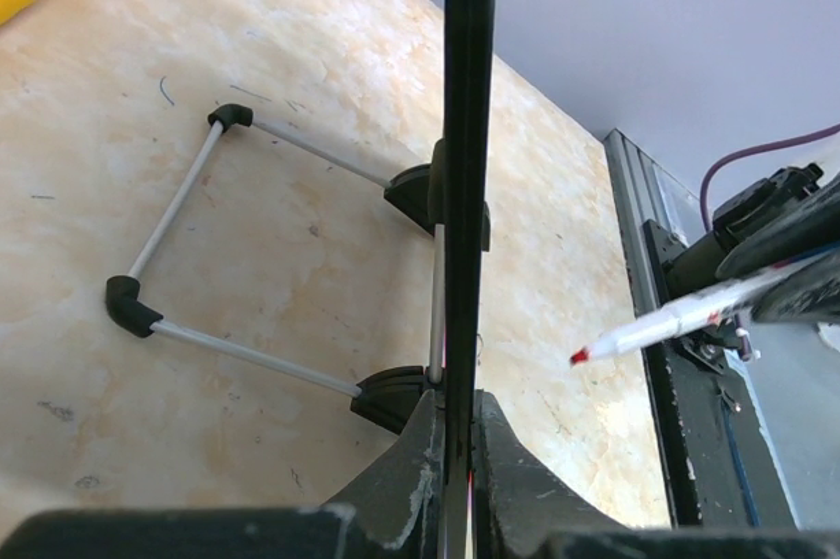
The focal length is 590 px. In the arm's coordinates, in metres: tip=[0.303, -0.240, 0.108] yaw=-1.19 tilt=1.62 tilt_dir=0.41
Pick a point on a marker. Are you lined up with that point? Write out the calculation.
Marker: pixel (702, 308)
Going straight down, the gripper lands at: (309, 547)
Gap right in the picture ≈ 0.061 m
Gap up in the picture ≈ 0.035 m
Picture right, in the arm's axes = (cos(yaw), sin(yaw)) = (cos(-1.19), sin(-1.19)) = (0.372, -0.928)
Picture up, in the arm's axes = (-sin(yaw), cos(yaw)) = (0.928, 0.372)
Move = gap right × picture right + gap up × picture up = 0.061 × (0.372, -0.928) + 0.035 × (0.928, 0.372) = (0.055, -0.044) m
Target = tip + move = (0.303, -0.240) + (0.055, -0.044) = (0.358, -0.284) m
Distance to move = √(0.055² + (-0.044)²) = 0.070 m
Lined up (within 0.02 m)? 0.070 ≥ 0.02, so no
